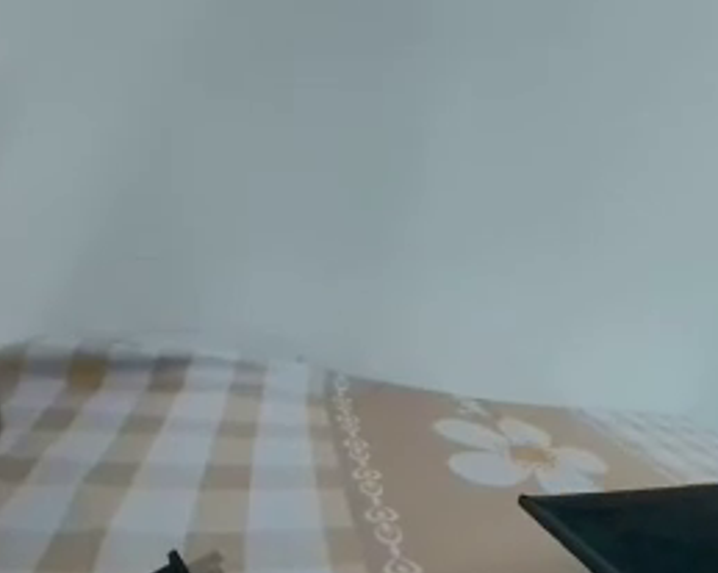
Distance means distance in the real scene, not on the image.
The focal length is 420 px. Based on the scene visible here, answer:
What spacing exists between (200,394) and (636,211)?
577 mm

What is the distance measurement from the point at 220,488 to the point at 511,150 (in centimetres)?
45.0

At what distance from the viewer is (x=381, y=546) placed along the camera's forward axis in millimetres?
204

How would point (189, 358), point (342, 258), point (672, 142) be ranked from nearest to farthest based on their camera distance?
point (189, 358), point (342, 258), point (672, 142)

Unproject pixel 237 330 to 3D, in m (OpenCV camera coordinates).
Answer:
(-0.126, 0.041, 0.469)

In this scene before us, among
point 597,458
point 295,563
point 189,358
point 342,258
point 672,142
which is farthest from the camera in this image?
point 672,142

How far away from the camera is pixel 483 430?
39.3cm

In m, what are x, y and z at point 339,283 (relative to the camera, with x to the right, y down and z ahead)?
(-0.020, -0.003, 0.480)

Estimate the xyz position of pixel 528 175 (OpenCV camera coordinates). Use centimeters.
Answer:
(19.0, -14.3, 49.8)

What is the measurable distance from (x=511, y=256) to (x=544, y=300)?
77 millimetres

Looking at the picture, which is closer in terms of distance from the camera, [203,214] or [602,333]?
[203,214]

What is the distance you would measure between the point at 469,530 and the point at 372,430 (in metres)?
0.15

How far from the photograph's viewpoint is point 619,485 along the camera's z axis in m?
0.29

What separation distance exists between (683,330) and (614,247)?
22.8 centimetres

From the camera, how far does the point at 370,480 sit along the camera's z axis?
27.7 centimetres

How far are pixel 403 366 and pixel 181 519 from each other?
32.1cm

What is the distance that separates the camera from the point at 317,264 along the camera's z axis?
0.48 meters

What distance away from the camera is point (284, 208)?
0.47 m

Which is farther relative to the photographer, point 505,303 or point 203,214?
point 505,303

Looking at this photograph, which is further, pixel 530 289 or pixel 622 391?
pixel 622 391

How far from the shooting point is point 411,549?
201 mm

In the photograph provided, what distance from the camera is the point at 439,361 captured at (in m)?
0.51

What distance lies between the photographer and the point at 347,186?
1.550 feet
